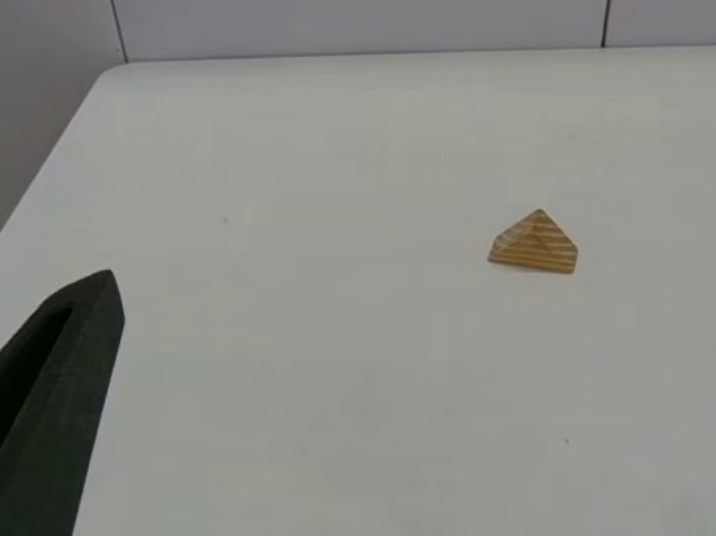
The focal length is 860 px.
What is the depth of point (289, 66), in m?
0.693
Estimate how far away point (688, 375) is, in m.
0.411
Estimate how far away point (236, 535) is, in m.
0.350
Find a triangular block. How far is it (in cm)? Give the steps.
Position in the image: (530, 245)
Edge pixels: (501, 233), (575, 244)
Apparent size = sqrt((575 - 501)^2 + (244 - 233)^2) = 75 px
Physical size ≈ 4.2 cm
Depth = focal length * physical size / apparent size = 860 * 4.2 / 75 = 48.2 cm
